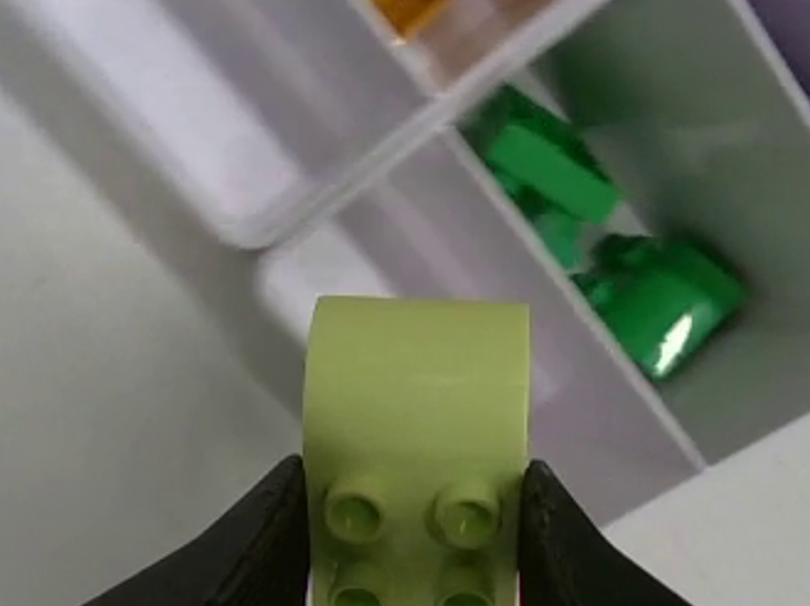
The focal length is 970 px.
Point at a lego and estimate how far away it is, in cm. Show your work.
Pixel: (419, 385)
Opposite edges: (303, 460), (522, 469)
Apparent size = sqrt((522 - 303)^2 + (469 - 460)^2) = 219 px
Actual size: about 3.1 cm
Distance = focal length * actual size / apparent size = 970 * 3.1 / 219 = 13.7 cm
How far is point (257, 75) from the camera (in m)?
0.254
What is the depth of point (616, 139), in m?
0.259
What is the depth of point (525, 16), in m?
0.239
